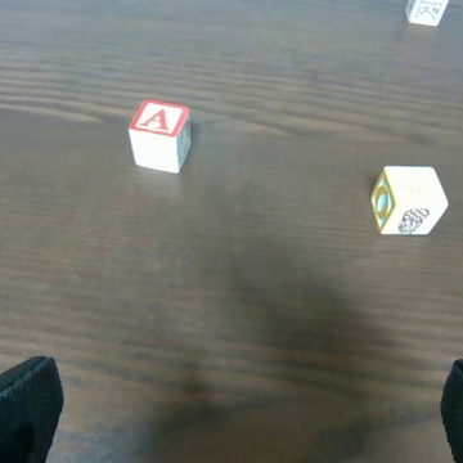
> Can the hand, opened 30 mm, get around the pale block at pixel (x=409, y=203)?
No
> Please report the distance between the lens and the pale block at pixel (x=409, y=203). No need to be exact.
230 mm
